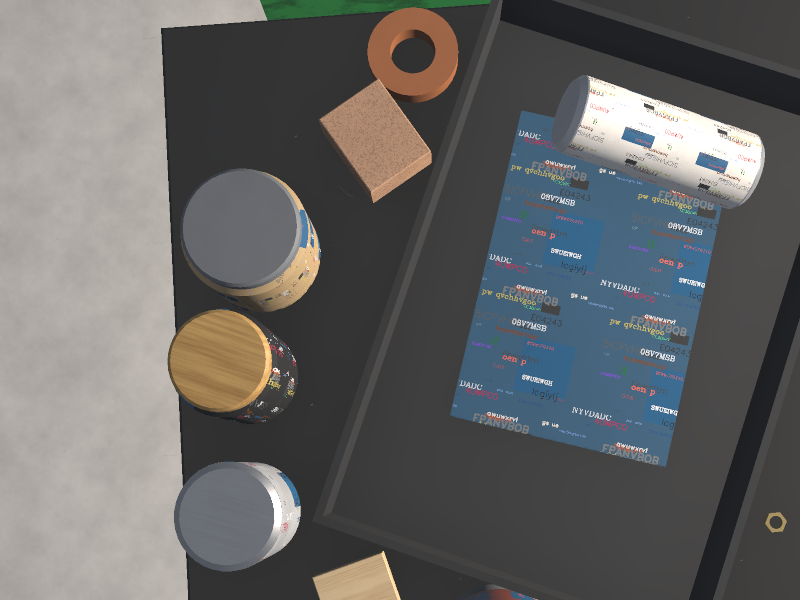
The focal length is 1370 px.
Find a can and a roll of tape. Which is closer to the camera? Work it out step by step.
Can: at (236, 514), depth ≈ 83.0 cm
Roll of tape: at (425, 31), depth ≈ 97.0 cm
Depths: 83.0 < 97.0
Answer: can
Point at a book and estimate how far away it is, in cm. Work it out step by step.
Location: (585, 304)
Opposite edges: (486, 263), (698, 313)
Apparent size = sqrt((698 - 486)^2 + (313 - 263)^2) = 218 px
Physical size ≈ 14.9 cm
Depth = focal length * physical size / apparent size = 1370 * 14.9 / 218 = 93.6 cm
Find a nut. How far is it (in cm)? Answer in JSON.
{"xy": [779, 527], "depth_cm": 93.5}
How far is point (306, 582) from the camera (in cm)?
94.4
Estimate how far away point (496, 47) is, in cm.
98.3
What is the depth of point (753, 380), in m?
0.949
